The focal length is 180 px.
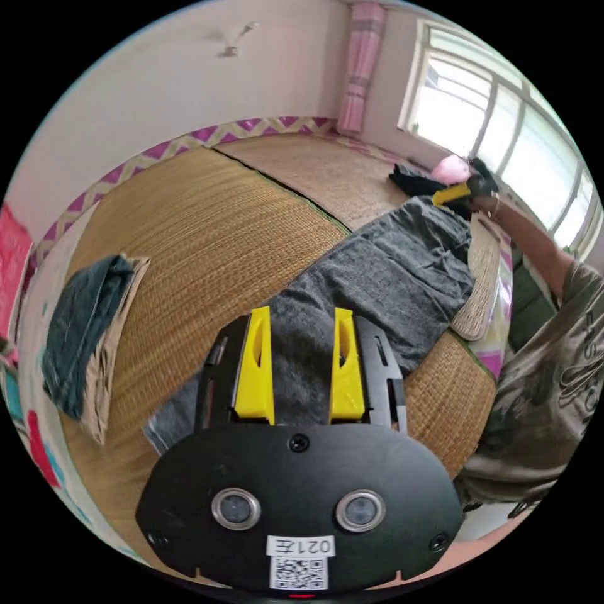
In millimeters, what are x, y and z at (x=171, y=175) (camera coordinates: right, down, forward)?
(-914, -908, 793)

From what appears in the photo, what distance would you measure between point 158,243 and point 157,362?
42.4cm

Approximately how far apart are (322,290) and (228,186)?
708 millimetres

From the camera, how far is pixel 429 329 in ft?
1.144

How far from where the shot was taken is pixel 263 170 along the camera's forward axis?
780 millimetres

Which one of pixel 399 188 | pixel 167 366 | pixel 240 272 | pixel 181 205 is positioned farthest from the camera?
pixel 399 188

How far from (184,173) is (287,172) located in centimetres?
70.7

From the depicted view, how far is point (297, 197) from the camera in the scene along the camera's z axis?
622 mm

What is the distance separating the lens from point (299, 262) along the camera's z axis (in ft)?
1.475

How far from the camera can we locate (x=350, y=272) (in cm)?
41.5

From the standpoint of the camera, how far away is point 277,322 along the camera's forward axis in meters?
0.341

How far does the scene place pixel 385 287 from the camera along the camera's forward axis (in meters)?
0.408

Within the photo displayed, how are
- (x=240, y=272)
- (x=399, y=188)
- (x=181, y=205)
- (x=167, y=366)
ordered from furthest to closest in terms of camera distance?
(x=399, y=188) > (x=181, y=205) > (x=240, y=272) > (x=167, y=366)

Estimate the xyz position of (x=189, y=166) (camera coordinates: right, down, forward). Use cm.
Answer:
(-83.1, -101.4, 85.8)

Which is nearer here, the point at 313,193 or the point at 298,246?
the point at 298,246

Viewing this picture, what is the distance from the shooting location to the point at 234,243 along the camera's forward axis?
47.0 centimetres

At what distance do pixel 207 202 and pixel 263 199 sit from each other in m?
0.242

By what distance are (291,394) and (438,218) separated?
85.2cm

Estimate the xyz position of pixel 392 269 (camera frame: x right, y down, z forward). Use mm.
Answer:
(239, -104, 443)

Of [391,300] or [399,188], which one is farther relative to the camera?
[399,188]

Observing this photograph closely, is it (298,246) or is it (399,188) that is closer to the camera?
(298,246)

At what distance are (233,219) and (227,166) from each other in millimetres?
675

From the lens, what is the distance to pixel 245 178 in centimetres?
70.7
